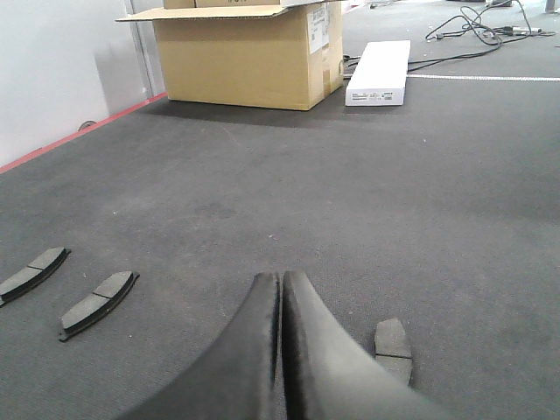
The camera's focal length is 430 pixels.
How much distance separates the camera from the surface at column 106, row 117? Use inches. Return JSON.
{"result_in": 47.7}
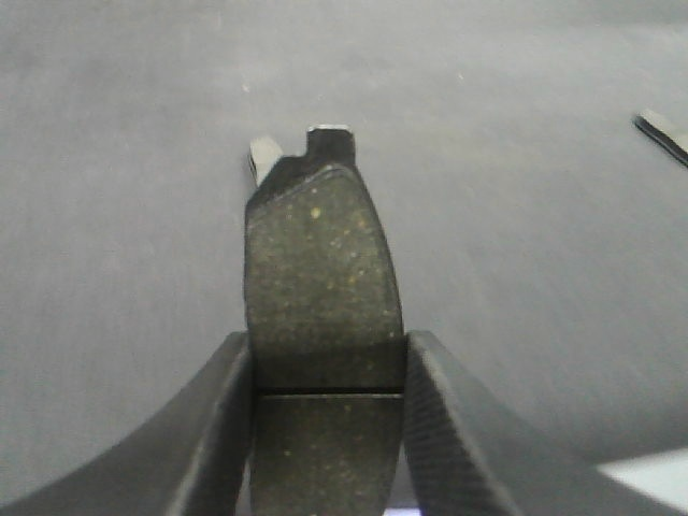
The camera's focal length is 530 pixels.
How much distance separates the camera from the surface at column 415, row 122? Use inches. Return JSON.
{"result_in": 23.6}
